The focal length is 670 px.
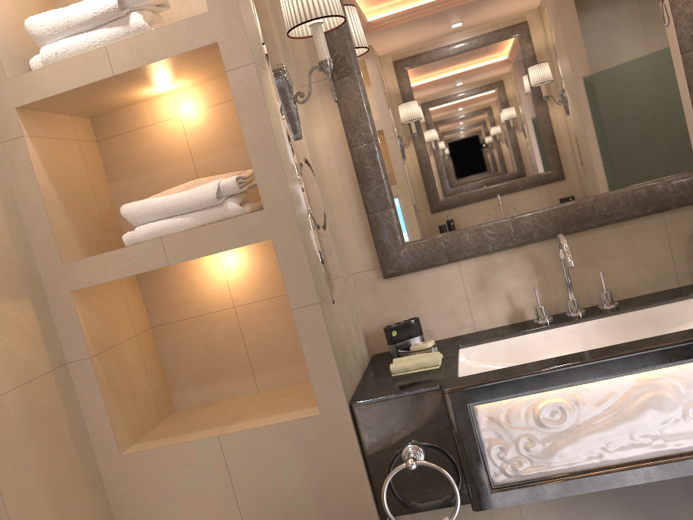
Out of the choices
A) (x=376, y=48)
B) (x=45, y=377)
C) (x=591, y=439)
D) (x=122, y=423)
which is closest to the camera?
(x=591, y=439)

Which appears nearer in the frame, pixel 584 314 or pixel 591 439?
pixel 591 439

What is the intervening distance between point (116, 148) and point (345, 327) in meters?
0.96

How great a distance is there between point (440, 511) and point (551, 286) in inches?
32.4

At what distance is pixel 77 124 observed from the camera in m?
2.13

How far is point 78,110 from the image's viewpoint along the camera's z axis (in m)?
2.06

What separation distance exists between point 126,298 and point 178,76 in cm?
72

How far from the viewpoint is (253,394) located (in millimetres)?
2219

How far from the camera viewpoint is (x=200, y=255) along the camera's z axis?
5.93 feet

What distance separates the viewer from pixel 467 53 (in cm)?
208

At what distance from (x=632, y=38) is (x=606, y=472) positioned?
4.11ft

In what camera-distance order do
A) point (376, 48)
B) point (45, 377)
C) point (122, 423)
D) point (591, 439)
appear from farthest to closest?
point (376, 48)
point (122, 423)
point (45, 377)
point (591, 439)

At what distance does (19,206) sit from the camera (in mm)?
1882

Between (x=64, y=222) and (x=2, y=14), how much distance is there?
1.97 feet

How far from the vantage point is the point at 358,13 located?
2.12 m

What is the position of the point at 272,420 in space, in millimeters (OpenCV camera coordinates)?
(-207, 445, 1874)

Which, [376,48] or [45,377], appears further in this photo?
[376,48]

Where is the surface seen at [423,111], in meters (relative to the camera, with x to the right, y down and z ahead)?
(0.24, -0.47, 2.13)

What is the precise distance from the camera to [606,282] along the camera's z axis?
6.94 ft

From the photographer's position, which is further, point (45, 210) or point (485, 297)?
point (485, 297)

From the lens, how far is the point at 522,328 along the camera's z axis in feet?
6.85

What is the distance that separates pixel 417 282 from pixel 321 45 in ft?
2.66

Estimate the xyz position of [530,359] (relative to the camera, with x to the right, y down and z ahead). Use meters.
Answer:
(0.56, 0.30, 2.04)
